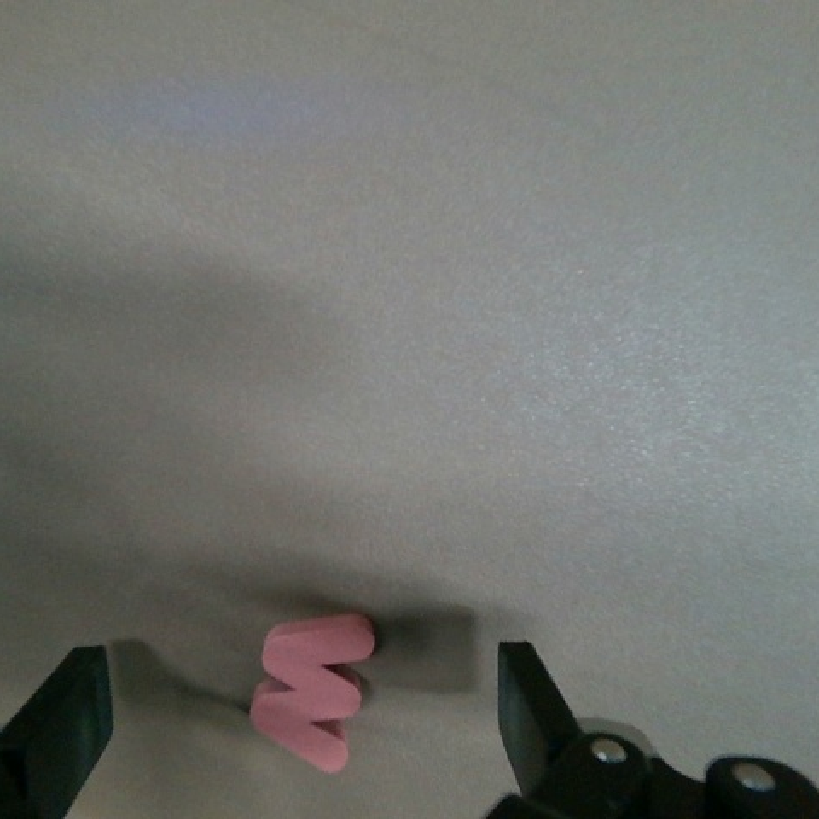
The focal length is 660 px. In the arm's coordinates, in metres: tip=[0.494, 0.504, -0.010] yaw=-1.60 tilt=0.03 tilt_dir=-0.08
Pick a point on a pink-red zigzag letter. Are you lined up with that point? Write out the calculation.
Pink-red zigzag letter: pixel (313, 693)
Where the gripper would land: (304, 652)
Offset right in the image ~ 0.002 m
Offset up in the image ~ -0.004 m
Image right, in the arm's axes = (cos(yaw), sin(yaw)) = (cos(-1.60), sin(-1.60)) = (-0.029, -1.000)
Image up, in the arm's axes = (-sin(yaw), cos(yaw)) = (1.000, -0.029)
Move = offset right * image right + offset up * image up = 0.002 * (-0.029, -1.000) + (-0.004) * (1.000, -0.029) = (-0.004, -0.002) m
New position = tip + move = (0.494, 0.504) + (-0.004, -0.002) = (0.490, 0.502) m
Length of the move = sqrt((-0.004)**2 + (-0.002)**2) = 0.004 m
Lined up (within 0.02 m)? 0.004 < 0.02, so yes
